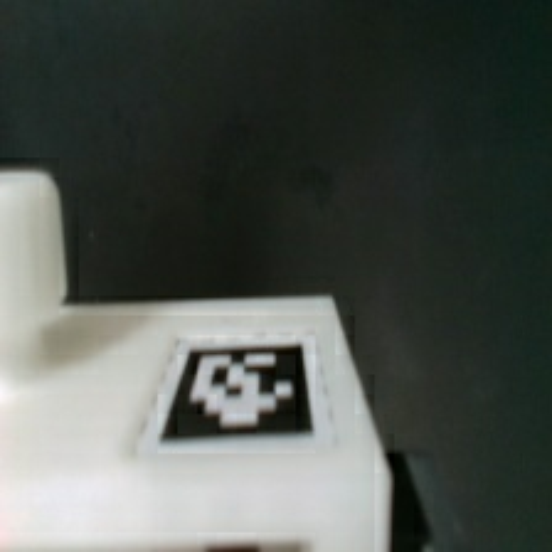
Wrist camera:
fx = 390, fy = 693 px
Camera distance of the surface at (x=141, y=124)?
Approximately 12.2cm.
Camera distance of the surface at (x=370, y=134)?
Approximately 12.3cm.
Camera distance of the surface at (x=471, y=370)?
Approximately 13.8cm.
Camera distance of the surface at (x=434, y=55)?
Approximately 12.0cm.
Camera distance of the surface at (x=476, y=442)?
Approximately 14.3cm.
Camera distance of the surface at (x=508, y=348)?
Approximately 13.7cm.
